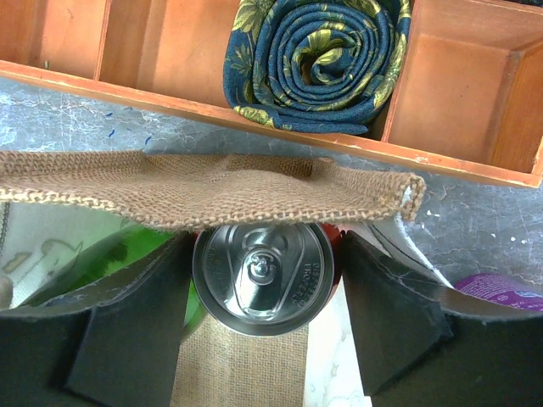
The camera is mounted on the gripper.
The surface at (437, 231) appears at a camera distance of 0.231 m.
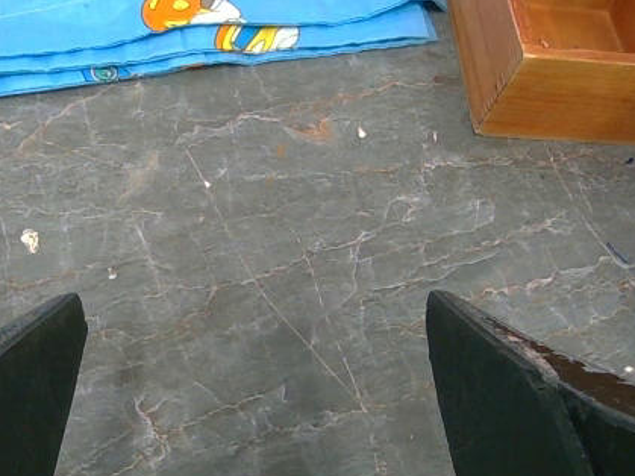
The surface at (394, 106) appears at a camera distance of 0.271 m.
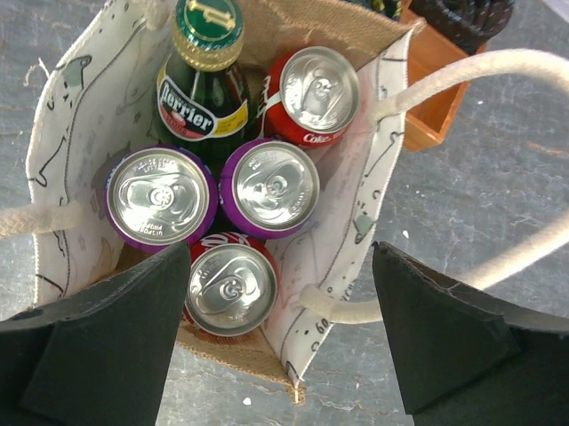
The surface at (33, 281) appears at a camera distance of 0.272 m.
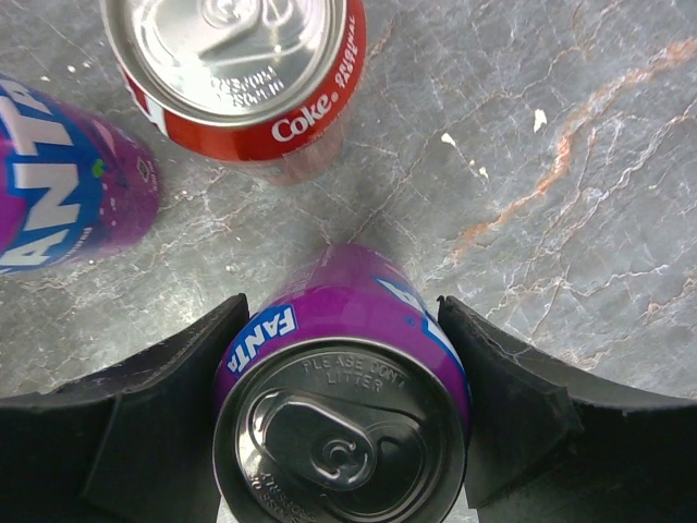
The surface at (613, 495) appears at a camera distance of 0.059 m.
